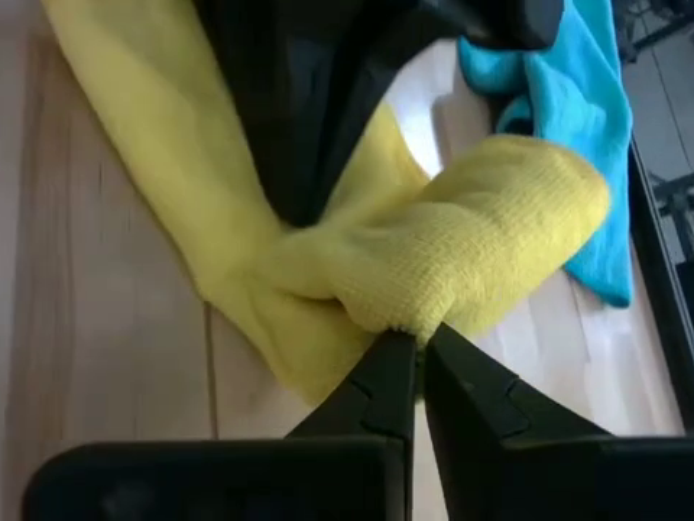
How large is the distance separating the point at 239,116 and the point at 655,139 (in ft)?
13.136

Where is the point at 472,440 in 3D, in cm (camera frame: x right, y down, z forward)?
(1.9, 2.7, 6.9)

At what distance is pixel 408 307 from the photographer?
9.6cm

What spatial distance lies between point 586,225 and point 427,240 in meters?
0.058

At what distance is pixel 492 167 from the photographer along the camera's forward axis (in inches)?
5.25

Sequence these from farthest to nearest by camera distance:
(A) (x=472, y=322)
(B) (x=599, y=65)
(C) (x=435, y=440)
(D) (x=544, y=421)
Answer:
(B) (x=599, y=65), (A) (x=472, y=322), (C) (x=435, y=440), (D) (x=544, y=421)

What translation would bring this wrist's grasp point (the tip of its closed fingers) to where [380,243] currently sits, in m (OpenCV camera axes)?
(-0.011, -0.022, 0.003)

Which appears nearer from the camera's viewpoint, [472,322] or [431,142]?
[472,322]

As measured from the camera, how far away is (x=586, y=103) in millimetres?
304

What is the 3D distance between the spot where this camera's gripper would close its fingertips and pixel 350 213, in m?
0.057

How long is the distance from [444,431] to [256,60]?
10.8 centimetres

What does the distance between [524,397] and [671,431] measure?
344 mm

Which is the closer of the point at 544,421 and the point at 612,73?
the point at 544,421

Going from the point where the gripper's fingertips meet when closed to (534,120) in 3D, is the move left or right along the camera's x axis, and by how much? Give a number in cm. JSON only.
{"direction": "right", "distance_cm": 8.2}

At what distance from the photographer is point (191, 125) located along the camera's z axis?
0.143 m

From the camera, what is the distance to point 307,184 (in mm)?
139

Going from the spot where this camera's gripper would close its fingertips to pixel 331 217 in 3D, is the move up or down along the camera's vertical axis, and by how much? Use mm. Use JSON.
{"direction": "up", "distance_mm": 32}

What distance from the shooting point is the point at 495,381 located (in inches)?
2.86

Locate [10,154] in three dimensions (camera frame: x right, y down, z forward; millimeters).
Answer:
(-81, -26, 120)

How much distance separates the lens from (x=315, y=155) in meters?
0.135

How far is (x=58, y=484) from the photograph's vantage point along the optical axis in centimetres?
3.6

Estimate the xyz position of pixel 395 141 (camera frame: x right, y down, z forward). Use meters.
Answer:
(0.018, -0.044, 0.174)

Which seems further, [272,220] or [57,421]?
[272,220]

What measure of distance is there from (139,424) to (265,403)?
34mm

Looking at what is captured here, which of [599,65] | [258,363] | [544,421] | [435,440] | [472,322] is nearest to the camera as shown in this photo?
[544,421]

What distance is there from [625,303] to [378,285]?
10.41 inches

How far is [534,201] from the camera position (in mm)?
123
